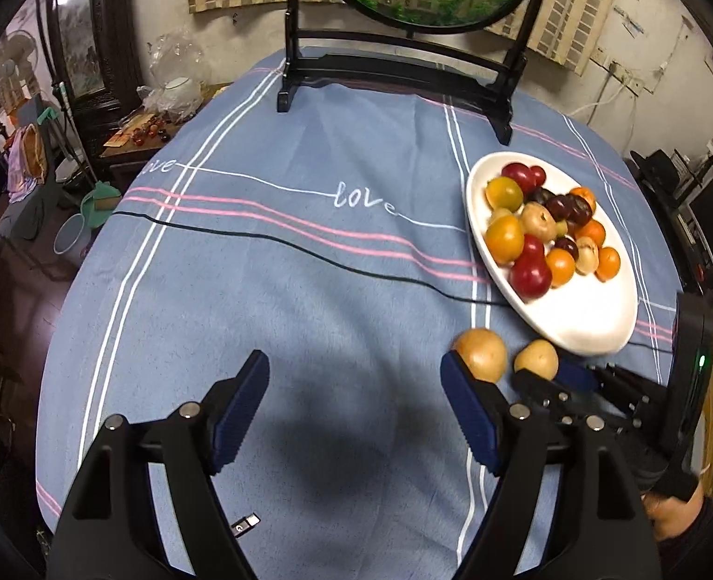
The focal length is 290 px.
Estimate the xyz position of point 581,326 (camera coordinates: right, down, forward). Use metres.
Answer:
(0.227, 0.039, 0.221)

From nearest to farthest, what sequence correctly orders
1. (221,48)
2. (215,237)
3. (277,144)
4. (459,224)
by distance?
(215,237) < (459,224) < (277,144) < (221,48)

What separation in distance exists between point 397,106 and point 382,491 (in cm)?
44.9

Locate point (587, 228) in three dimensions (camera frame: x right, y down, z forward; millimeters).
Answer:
(267, -67, 244)

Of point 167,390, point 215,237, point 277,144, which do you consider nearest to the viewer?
point 167,390

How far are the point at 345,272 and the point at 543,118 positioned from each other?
1.756 feet

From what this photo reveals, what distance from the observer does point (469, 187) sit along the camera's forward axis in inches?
9.42

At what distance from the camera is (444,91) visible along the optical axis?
35.6cm

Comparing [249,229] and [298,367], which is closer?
[298,367]

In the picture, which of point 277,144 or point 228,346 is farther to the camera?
point 277,144

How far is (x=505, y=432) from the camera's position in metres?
0.071

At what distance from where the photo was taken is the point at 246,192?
0.810 ft

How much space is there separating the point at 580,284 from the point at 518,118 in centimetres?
34.5

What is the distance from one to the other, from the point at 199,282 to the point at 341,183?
0.526 ft

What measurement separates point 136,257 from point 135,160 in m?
0.890

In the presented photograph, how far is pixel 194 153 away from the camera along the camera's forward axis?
0.852 ft

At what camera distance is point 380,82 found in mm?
356

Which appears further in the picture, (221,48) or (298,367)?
(221,48)

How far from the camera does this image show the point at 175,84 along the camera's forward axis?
75.0 cm

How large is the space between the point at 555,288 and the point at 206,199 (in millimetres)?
353

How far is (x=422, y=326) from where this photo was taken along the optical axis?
21.1 cm

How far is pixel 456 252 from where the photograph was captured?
0.244m

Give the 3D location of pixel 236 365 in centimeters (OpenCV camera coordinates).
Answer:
(-8.4, 5.4, 18.4)
